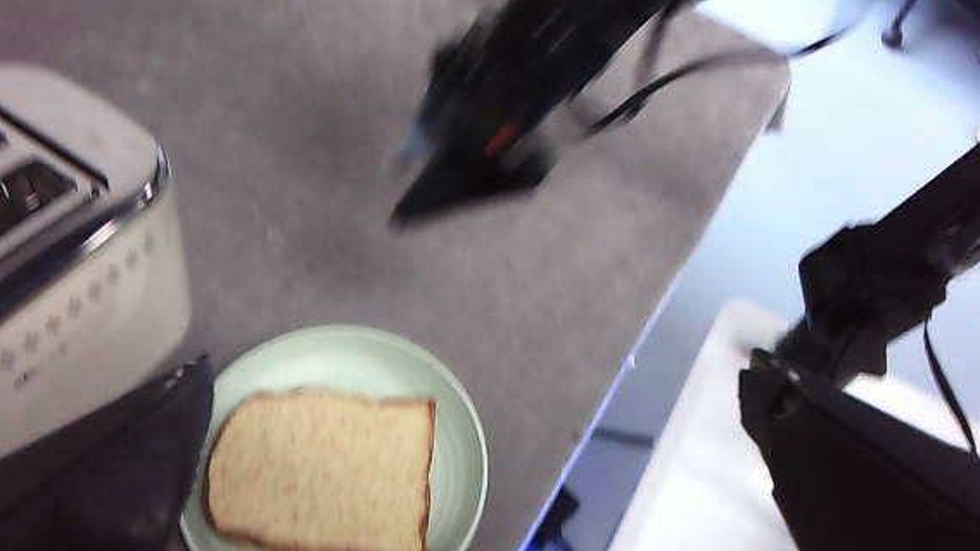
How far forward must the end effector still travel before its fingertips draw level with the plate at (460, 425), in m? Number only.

0.359

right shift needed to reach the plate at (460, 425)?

no

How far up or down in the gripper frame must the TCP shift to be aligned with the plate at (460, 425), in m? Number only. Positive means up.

-0.262

